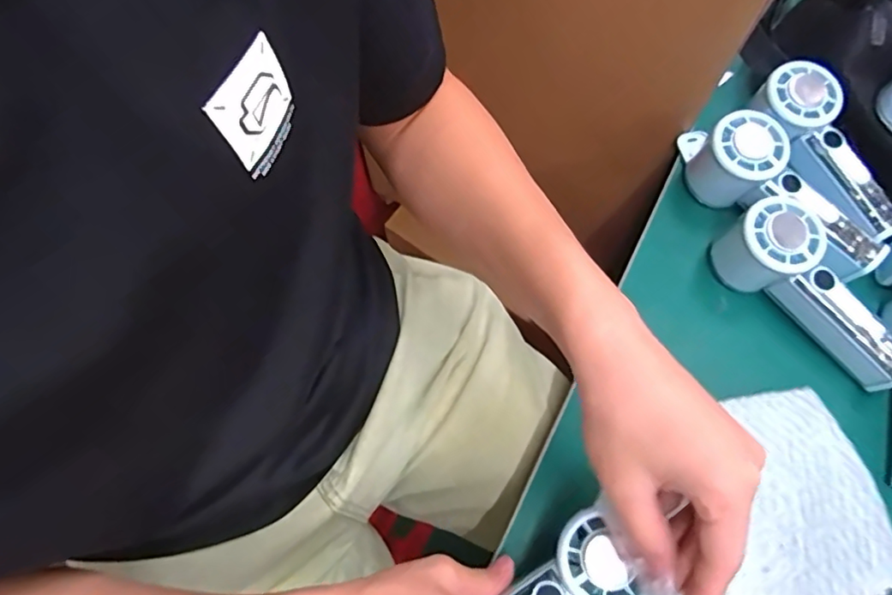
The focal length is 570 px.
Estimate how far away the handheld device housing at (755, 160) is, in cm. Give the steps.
Edge pixels: (711, 130), (847, 283)
Real size ≈ 15.6 cm
Size in the image = √((847 − 711)² + (283 − 130)²) = 205 px
Distance from the camera = focal length × real size ÷ size in the image = 570 × 15.6 ÷ 205 = 43.4 cm
